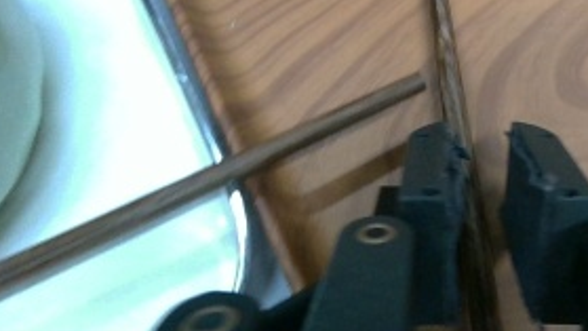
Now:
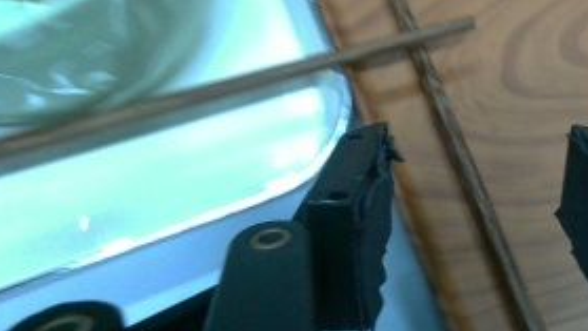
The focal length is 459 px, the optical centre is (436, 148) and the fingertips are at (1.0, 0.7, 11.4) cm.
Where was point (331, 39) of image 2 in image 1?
[221, 135]
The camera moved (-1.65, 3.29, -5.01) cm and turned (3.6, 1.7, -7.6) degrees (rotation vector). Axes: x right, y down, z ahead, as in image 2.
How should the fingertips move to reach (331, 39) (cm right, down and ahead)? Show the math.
Same point in image 1: (221, 135)
Lens distortion: small
Without the rotation = (221, 135) rotated by (-3.6, -1.7, 7.6) degrees = (206, 134)
Shift in x = 206 - 331 = -125 px
Pixels from centre = 206 - 436 = -230 px
Depth = (focal length * move right - pixels from centre * move ahead) / shift = (459 * (-1.65) - (-230) * (-5.01)) / (-125) = (-757.35 - 1152.3) / (-125) = -1909.65 / (-125) = 15.3 cm
Right of the camera = (x - centre x) * depth / focal length = (331 - 436) * 15.3 / 459 = -3.5 cm
Down from the camera = (y - centre y) * depth / focal length = (39 - 148) * 15.3 / 459 = -3.6 cm
Offset = (right, down, depth) - fingertips = (-3.5, -3.6, 15.3) - (1.0, 0.7, 11.4) = (-4.5, -4.3, 3.9) cm
Between the fingers? no
